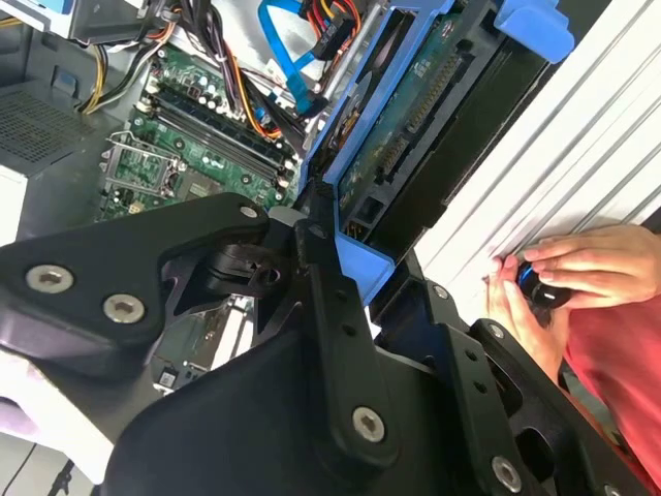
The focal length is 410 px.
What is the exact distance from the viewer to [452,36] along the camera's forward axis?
0.101 meters

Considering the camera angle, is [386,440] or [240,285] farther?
[240,285]

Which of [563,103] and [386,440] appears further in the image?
[563,103]

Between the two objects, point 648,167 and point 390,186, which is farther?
point 648,167

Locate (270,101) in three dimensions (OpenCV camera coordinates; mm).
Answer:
(-49, -121, 344)

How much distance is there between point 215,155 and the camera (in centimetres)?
41.8

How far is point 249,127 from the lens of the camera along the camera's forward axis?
1.292ft

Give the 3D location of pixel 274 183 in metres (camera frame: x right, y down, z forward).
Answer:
(-0.055, -0.064, 0.419)

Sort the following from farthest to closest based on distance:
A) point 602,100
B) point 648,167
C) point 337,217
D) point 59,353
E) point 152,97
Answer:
point 648,167
point 602,100
point 152,97
point 337,217
point 59,353

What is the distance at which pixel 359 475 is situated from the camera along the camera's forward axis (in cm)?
5.9

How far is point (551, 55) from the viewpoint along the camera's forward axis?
90 millimetres

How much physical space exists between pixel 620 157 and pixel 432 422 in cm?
47.4

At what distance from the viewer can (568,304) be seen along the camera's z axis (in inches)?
18.56

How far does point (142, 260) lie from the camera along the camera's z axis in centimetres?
7.6

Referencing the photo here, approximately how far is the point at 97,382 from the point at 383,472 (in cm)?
4.7

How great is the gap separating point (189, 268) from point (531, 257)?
45.3cm

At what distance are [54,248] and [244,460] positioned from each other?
4.7 cm

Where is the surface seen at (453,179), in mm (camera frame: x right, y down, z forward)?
(34, -18, 111)

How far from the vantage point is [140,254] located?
0.077 meters

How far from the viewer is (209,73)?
37.9 cm

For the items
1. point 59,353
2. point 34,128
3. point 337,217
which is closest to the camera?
point 59,353

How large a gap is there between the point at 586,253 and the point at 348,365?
0.441m

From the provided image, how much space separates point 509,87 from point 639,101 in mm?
417
